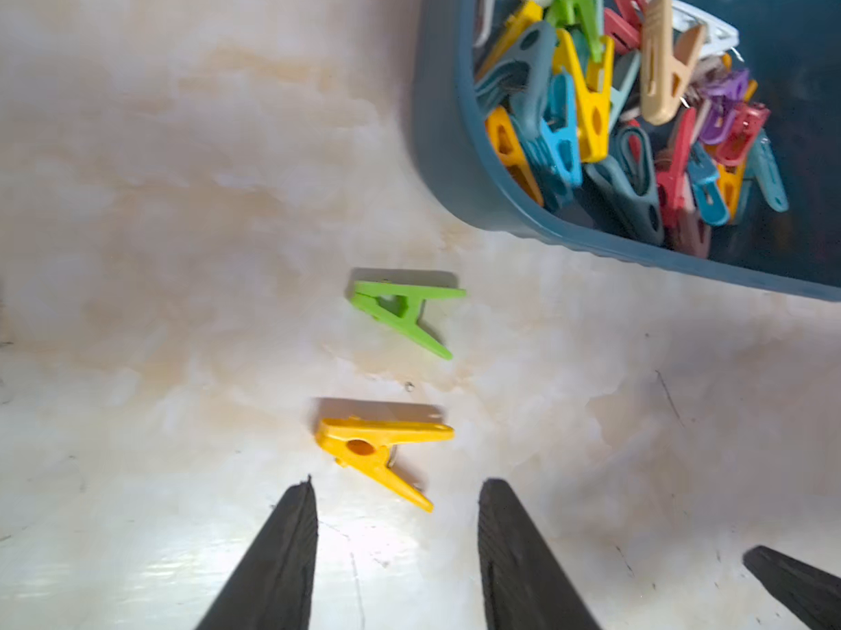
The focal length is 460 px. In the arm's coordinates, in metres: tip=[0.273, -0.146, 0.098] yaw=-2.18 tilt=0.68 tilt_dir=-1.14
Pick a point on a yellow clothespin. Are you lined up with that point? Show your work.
Yellow clothespin: at (379, 445)
Spot straight below the gripper: (304, 422)
Error right in the picture ≈ 0.027 m
Error up in the picture ≈ -0.008 m
Picture right, in the arm's axes = (cos(yaw), sin(yaw)) = (cos(-2.18), sin(-2.18)) = (-0.572, -0.820)
Picture up, in the arm's axes = (-sin(yaw), cos(yaw)) = (0.820, -0.572)
Move = error right × picture right + error up × picture up = 0.027 × (-0.572, -0.820) + (-0.008) × (0.820, -0.572) = (-0.022, -0.018) m
Goal = tip + move = (0.273, -0.146) + (-0.022, -0.018) = (0.251, -0.164) m
Length of the move = √((-0.022)² + (-0.018)²) = 0.028 m
Lined up (within 0.02 m)? 0.028 ≥ 0.02, so no
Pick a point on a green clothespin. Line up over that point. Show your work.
Green clothespin: at (405, 305)
Spot straight below the gripper: (304, 422)
Error right in the picture ≈ 0.038 m
Error up in the picture ≈ 0.041 m
Picture right, in the arm's axes = (cos(yaw), sin(yaw)) = (cos(-2.18), sin(-2.18)) = (-0.572, -0.820)
Picture up, in the arm's axes = (-sin(yaw), cos(yaw)) = (0.820, -0.572)
Move = error right × picture right + error up × picture up = 0.038 × (-0.572, -0.820) + 0.041 × (0.820, -0.572) = (0.012, -0.055) m
Goal = tip + move = (0.273, -0.146) + (0.012, -0.055) = (0.285, -0.201) m
Length of the move = √(0.012² + (-0.055)²) = 0.056 m
Already lined up (within 0.02 m)? 0.056 ≥ 0.02, so no
